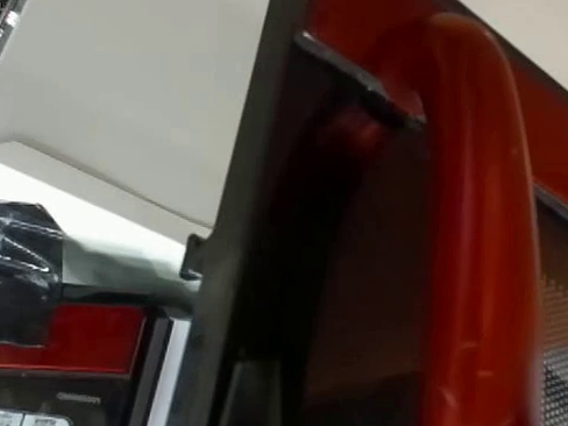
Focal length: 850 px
Query: Depth to point (87, 321), please. I need it in centimeters. A rough figure will do.
Result: 50
Query: Looking at this photo, what's the depth of point (508, 219) in centimeters? A rough figure will do.
Result: 17
Query: please estimate depth for point (146, 187)
I need it in centimeters. A rough figure will do.
Result: 47
Query: If I drew a straight line from point (146, 187) to point (276, 374), how long would it be in centimeters? A rough figure will do.
Result: 33
